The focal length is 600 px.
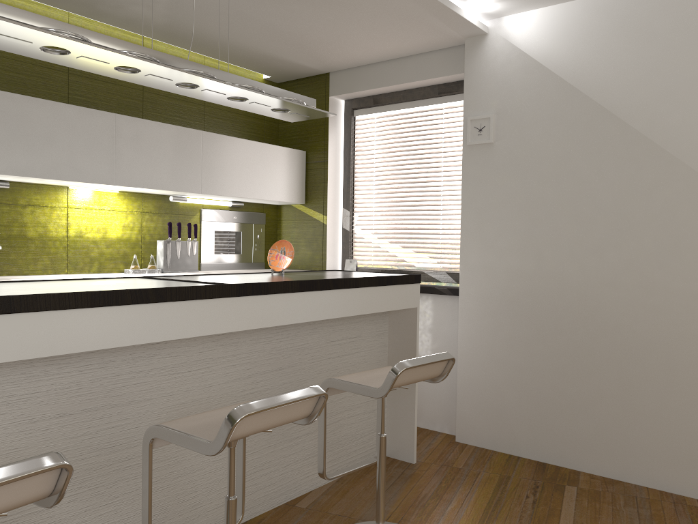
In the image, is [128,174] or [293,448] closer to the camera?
[293,448]

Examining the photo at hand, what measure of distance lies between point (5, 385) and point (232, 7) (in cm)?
247

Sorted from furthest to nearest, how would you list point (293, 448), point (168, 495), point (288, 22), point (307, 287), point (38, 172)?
point (288, 22), point (38, 172), point (293, 448), point (307, 287), point (168, 495)

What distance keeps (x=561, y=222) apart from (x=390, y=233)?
1458 mm

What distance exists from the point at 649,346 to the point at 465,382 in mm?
1160

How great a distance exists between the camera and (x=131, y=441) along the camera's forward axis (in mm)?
2339

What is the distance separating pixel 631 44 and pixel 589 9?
1.11 ft

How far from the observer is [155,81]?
2592mm

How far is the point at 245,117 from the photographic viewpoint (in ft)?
16.0

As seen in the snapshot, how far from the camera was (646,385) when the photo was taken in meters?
3.32

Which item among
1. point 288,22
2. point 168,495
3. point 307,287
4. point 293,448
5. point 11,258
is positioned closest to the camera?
point 168,495

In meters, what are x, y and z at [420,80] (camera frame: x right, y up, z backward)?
(0.51, 1.29, -4.31)

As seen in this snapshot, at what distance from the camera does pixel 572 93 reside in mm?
3549

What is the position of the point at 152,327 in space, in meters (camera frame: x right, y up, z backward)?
(-0.70, -0.24, -2.16)

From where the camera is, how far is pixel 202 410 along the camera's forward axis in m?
2.61

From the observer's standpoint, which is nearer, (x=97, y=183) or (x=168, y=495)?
(x=168, y=495)

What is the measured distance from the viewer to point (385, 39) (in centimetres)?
402

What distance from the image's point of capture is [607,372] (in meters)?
3.45

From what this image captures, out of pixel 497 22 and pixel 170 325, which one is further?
pixel 497 22

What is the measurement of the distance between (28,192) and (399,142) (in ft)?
8.45

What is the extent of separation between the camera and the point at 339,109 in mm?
4939

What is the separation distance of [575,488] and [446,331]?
4.26 ft

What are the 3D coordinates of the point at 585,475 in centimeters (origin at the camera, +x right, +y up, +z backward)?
(136, -123, -349)
